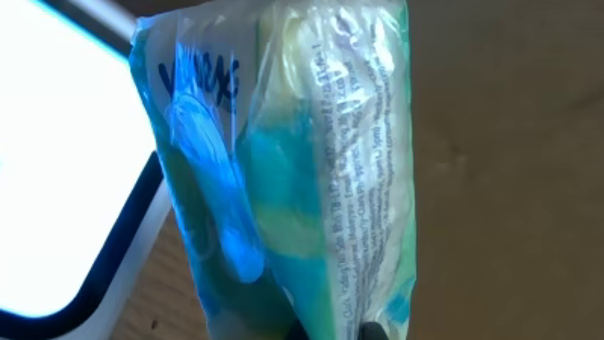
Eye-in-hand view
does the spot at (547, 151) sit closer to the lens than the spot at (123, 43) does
nope
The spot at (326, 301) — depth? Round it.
About 8 cm from the camera.
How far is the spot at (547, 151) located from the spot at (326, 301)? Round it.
About 15 cm.
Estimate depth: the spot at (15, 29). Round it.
Somewhere near 13 cm.
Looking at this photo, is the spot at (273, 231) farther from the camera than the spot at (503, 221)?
nope
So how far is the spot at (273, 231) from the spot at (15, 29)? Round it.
Estimated: 10 cm.
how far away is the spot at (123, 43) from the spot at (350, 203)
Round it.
They're about 10 cm apart.
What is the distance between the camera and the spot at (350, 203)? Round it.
It's roughly 8 cm from the lens.
